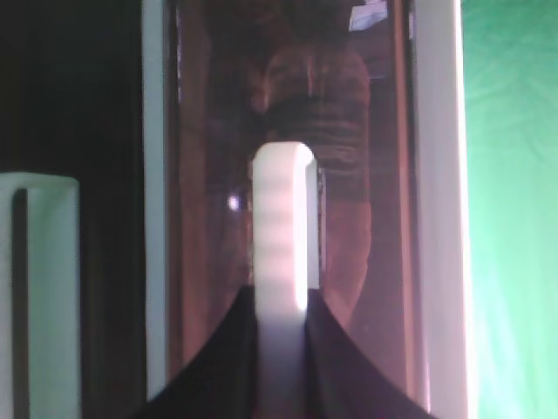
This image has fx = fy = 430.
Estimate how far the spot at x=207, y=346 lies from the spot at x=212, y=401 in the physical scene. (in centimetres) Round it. ~2 cm
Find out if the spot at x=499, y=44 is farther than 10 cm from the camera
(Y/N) Y
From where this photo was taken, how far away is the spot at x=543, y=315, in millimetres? Depth: 313 mm.
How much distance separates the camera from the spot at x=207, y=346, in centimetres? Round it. 8 cm, roughly.
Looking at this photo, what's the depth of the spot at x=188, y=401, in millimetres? That's 67 mm.
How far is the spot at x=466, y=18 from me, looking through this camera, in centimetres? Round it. Somewhere near 32 cm.
